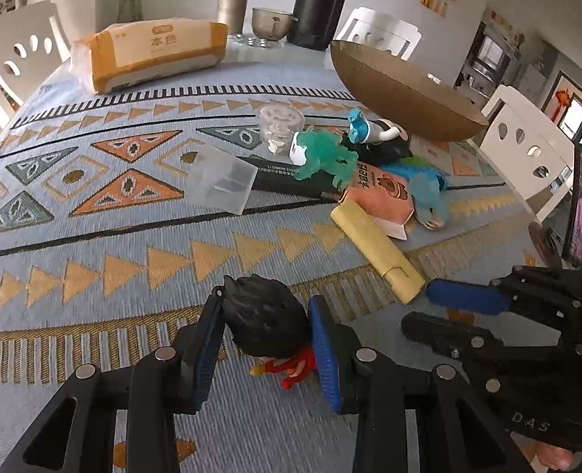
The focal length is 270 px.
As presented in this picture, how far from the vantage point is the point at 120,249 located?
0.133 meters

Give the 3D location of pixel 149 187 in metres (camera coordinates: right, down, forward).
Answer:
(-0.096, -0.033, 0.166)

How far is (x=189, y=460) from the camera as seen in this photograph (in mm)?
81

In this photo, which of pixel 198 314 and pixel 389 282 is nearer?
pixel 198 314

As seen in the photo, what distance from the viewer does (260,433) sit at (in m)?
0.097

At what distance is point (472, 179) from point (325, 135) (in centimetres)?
25.9

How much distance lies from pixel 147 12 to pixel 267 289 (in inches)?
39.75

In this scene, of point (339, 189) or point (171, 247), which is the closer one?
point (171, 247)

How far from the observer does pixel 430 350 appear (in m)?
0.143

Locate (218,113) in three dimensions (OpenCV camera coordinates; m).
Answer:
(-0.070, -0.122, 0.245)

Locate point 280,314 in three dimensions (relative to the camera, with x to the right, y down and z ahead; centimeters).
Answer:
(-0.4, 3.0, 10.3)

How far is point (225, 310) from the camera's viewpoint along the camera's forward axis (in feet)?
0.339

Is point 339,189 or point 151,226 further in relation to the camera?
point 339,189

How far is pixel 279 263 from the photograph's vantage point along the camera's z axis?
0.155 metres

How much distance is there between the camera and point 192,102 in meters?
0.250

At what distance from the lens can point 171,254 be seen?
0.140 meters

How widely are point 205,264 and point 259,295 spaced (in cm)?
5.1

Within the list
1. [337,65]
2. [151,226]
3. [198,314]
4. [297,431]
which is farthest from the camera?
[337,65]

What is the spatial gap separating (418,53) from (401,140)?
1.397 meters

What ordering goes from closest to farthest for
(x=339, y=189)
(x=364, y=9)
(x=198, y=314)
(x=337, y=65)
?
(x=198, y=314) < (x=339, y=189) < (x=337, y=65) < (x=364, y=9)

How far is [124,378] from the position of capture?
65 mm

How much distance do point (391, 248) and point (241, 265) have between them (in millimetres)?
94

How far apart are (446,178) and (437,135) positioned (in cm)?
5.9
